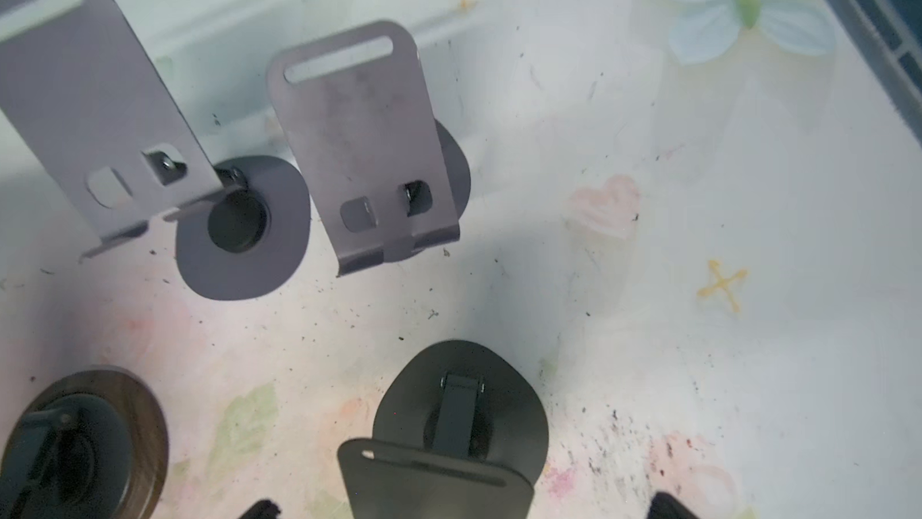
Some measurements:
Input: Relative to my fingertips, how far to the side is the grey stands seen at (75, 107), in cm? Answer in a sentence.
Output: Lining my fingers up with the grey stands seen at (75, 107) takes a sideways move of 14.3 cm to the left.
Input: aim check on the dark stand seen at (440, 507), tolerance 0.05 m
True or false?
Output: true
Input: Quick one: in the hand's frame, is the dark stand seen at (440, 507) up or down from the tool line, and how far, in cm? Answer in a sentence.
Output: The up/down move of the end effector in its own frame that lines it up with the dark stand seen at (440, 507) is 2.5 cm down.
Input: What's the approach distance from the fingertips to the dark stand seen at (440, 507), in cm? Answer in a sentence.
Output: Projected onto the approach axis, the distance from the fingertips to the dark stand seen at (440, 507) comes to 2.1 cm.
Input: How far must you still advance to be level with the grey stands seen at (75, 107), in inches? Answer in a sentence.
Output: Counting only the direction the gripper points, the grey stands seen at (75, 107) is ahead of the jaw tips by 4.0 in.
